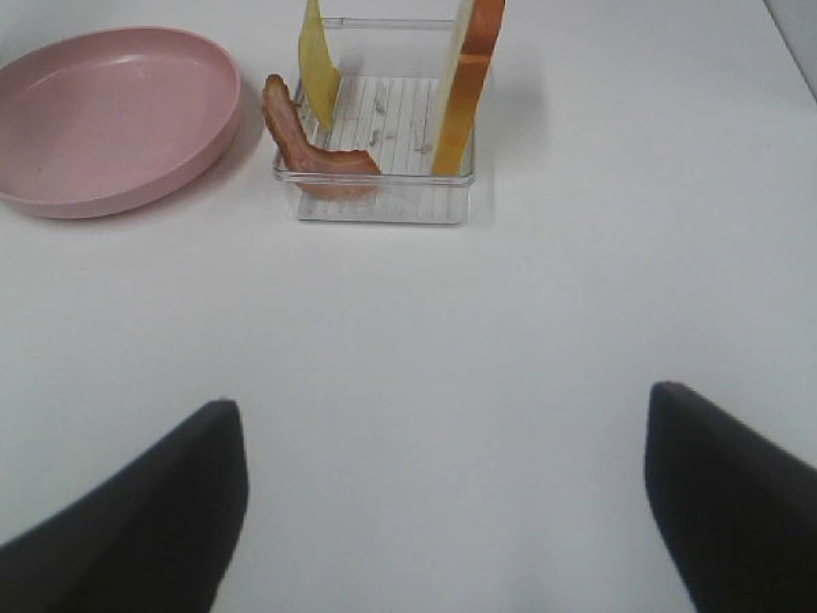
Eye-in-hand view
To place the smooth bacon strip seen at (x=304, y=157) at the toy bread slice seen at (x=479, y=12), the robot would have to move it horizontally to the right in the image.
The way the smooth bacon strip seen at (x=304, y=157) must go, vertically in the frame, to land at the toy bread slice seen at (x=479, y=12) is up.
